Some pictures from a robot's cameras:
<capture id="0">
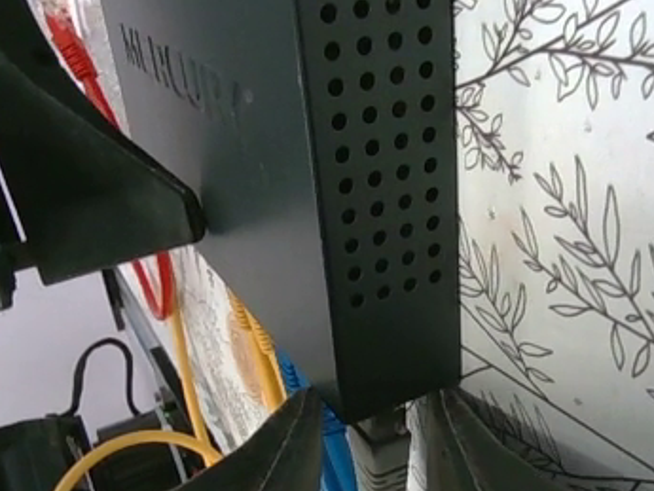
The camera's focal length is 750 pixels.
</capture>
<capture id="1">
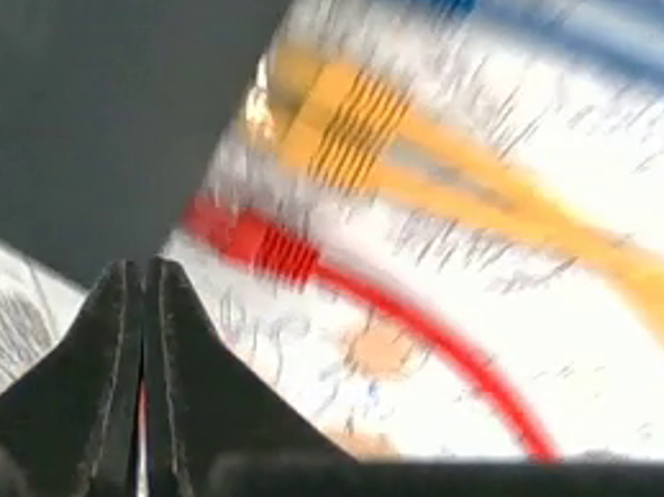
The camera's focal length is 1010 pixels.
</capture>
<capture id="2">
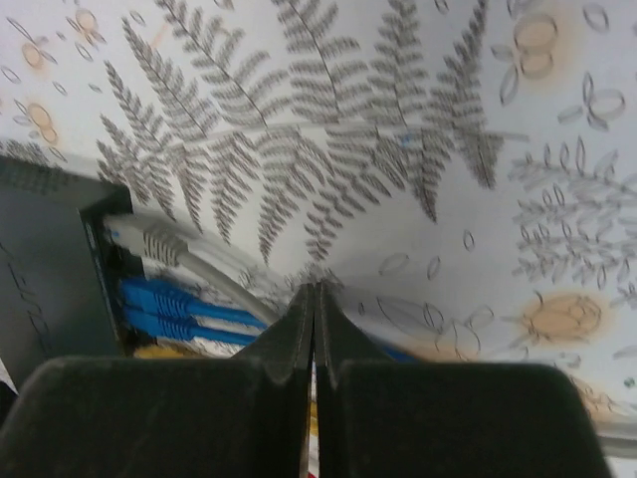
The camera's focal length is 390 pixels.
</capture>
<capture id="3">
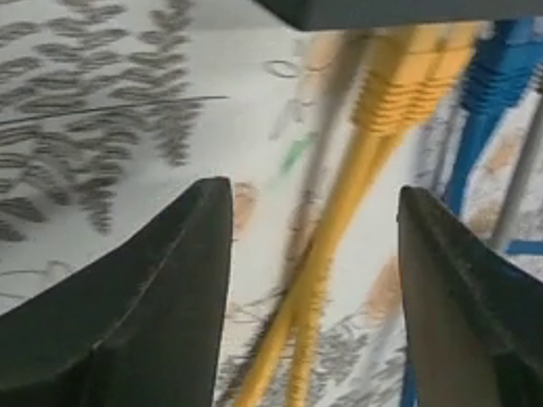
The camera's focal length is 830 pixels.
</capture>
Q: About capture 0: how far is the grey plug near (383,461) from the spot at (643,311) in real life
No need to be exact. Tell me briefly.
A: I get 7 cm.
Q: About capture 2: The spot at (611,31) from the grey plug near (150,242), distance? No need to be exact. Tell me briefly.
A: Straight line: 15 cm.
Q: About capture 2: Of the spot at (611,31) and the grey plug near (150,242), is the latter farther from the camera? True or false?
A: true
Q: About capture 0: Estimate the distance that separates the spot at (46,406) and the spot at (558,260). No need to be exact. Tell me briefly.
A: They're about 81 cm apart.
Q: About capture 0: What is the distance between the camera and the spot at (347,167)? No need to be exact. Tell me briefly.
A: I'd say 11 cm.
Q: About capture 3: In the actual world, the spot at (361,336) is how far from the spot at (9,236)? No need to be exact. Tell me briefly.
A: Approximately 17 cm.
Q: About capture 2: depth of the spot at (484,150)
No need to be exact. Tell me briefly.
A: Around 11 cm.
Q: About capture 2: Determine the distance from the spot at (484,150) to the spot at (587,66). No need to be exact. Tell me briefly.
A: They're about 3 cm apart.
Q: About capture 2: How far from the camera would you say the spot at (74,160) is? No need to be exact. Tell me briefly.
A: It's about 17 cm away.
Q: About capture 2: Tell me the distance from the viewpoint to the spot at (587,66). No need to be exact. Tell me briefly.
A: Maybe 9 cm.
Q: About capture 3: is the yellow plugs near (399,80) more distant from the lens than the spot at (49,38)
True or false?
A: true
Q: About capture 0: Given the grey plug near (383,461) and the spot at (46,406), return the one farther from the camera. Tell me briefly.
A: The spot at (46,406) lies farther out.
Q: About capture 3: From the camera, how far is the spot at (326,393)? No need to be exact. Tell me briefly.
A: I'd say 29 cm.
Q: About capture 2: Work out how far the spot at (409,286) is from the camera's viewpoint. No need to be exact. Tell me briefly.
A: It's 14 cm away.
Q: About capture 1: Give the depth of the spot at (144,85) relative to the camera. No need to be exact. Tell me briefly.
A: Maybe 23 cm.
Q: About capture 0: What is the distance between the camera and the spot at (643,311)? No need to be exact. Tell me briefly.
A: Somewhere near 9 cm.
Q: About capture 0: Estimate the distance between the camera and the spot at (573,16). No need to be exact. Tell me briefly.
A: Roughly 9 cm from the viewpoint.
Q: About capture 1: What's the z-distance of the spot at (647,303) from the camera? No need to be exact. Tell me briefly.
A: 26 cm, roughly.
